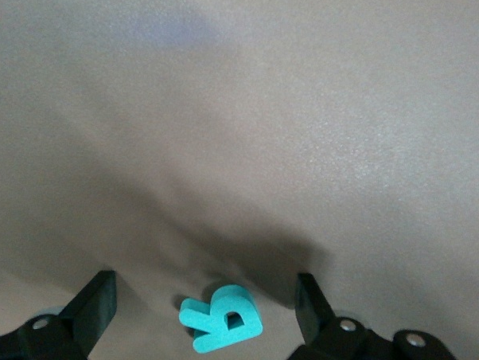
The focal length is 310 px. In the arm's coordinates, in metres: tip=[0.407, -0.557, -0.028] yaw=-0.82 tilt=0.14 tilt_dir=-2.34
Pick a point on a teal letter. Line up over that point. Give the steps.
Teal letter: at (222, 318)
Where the gripper would land: (207, 289)
Offset right in the image ≈ 0.008 m
Offset up in the image ≈ 0.002 m
Image right, in the arm's axes = (cos(yaw), sin(yaw)) = (cos(-0.82), sin(-0.82)) = (0.682, -0.731)
Image up, in the arm's axes = (-sin(yaw), cos(yaw)) = (0.731, 0.682)
Move = offset right × image right + offset up × image up = 0.008 × (0.682, -0.731) + 0.002 × (0.731, 0.682) = (0.007, -0.004) m
New position = tip + move = (0.407, -0.557) + (0.007, -0.004) = (0.414, -0.561) m
Distance to move = √(0.007² + (-0.004)²) = 0.008 m
Already lined up (within 0.02 m)? 0.008 < 0.02, so yes
